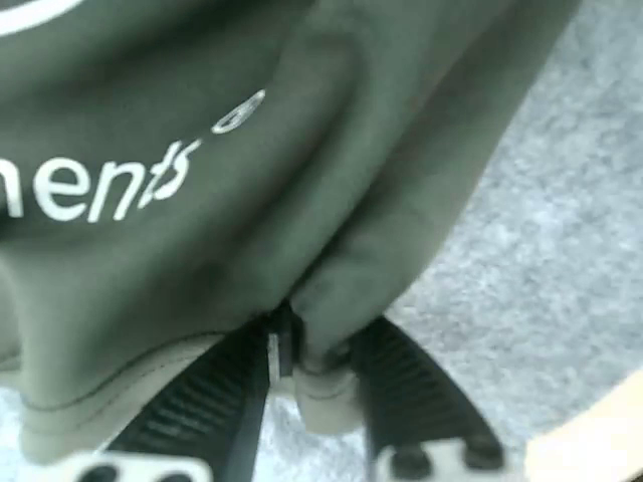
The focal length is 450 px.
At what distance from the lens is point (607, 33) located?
0.313 ft

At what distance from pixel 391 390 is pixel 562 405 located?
6.9 centimetres

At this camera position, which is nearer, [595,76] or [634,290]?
[595,76]

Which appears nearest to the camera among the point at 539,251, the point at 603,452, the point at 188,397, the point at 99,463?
the point at 99,463

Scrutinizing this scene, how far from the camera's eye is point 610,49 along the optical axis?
97 mm

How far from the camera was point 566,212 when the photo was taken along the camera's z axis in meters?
0.111

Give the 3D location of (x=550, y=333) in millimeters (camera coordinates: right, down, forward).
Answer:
(62, 25, 123)

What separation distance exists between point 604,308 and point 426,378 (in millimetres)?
58

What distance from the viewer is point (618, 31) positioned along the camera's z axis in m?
0.095

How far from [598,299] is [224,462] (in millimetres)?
101

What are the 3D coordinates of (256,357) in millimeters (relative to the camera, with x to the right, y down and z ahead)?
(-15, 28, 109)

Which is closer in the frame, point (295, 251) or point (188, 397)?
point (188, 397)

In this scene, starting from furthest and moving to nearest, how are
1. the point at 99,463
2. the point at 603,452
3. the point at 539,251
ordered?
the point at 603,452 → the point at 539,251 → the point at 99,463

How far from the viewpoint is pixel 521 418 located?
0.441 feet

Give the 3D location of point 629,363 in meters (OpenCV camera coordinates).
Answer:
(0.088, 0.034, 0.129)

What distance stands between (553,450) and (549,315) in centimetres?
5.0

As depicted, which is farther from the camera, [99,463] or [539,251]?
[539,251]

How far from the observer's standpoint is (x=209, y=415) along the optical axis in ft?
0.295

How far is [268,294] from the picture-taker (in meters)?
0.126

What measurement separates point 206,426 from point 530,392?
0.307 ft

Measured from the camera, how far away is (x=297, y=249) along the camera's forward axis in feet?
0.391

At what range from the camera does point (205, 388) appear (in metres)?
0.097
